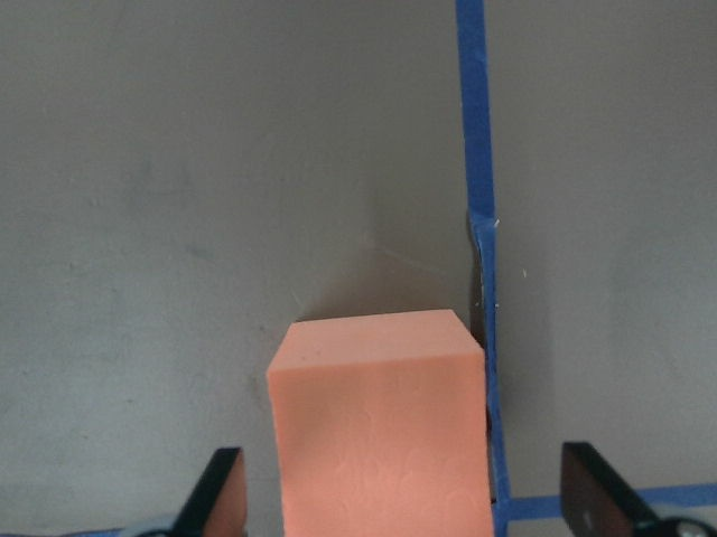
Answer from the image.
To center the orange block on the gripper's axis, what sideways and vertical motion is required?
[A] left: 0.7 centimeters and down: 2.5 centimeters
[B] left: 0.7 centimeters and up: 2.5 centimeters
[B]
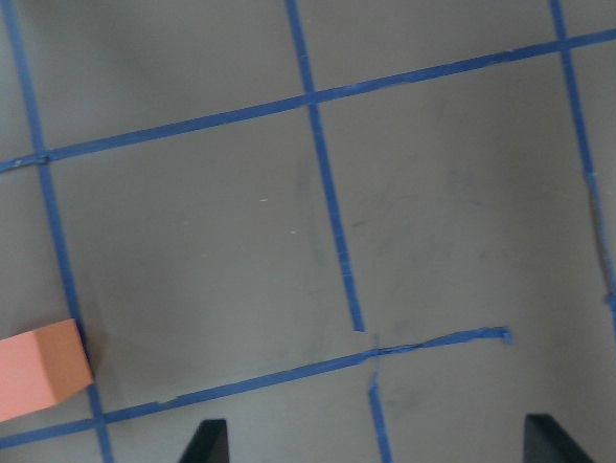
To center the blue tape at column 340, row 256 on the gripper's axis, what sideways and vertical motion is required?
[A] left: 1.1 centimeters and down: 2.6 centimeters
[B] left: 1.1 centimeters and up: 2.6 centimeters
[B]
